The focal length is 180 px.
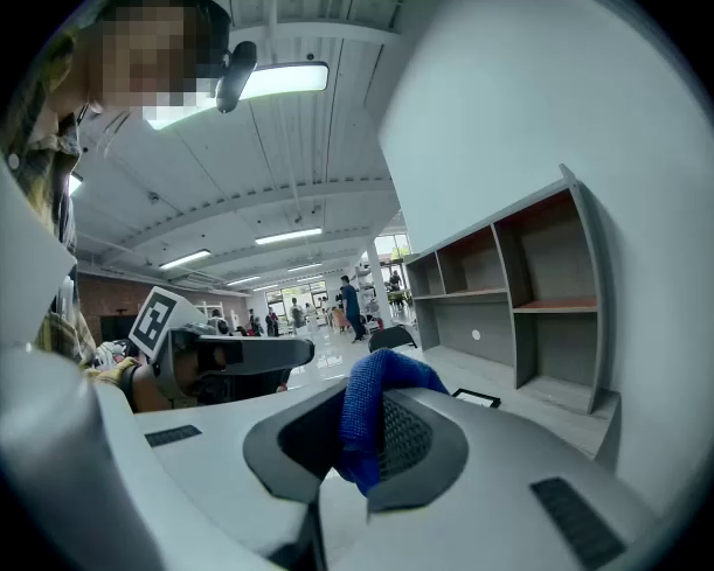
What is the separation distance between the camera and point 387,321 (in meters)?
4.216

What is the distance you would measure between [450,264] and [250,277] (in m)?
4.577

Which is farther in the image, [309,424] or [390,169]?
[390,169]

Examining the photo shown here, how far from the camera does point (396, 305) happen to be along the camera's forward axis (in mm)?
4363

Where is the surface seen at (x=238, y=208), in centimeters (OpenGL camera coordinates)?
(-166.9, 109.1, -212.8)

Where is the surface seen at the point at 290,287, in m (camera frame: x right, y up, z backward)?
(-1.643, -0.055, -4.214)

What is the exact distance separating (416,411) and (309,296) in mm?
4395

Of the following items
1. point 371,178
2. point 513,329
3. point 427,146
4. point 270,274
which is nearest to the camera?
point 513,329

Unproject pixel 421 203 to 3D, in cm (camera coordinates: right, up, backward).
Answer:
(38.0, 48.9, -96.1)

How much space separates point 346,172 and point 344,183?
0.222 m

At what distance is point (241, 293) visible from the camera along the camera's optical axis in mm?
4113

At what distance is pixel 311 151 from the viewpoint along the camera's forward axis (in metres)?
1.737

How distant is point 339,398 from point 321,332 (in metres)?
4.222

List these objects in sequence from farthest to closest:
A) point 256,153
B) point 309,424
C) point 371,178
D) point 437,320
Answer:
point 371,178 > point 256,153 > point 437,320 > point 309,424

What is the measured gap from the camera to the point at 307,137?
1.526 meters

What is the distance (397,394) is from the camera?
0.081 meters

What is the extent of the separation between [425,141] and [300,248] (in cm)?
371.9

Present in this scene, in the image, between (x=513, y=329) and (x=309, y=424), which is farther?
(x=513, y=329)

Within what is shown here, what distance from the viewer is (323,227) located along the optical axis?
147.74 inches

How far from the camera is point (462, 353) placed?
82.3 centimetres

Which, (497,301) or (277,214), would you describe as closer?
(497,301)

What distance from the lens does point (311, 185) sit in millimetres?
2352

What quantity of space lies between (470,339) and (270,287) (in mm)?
4381
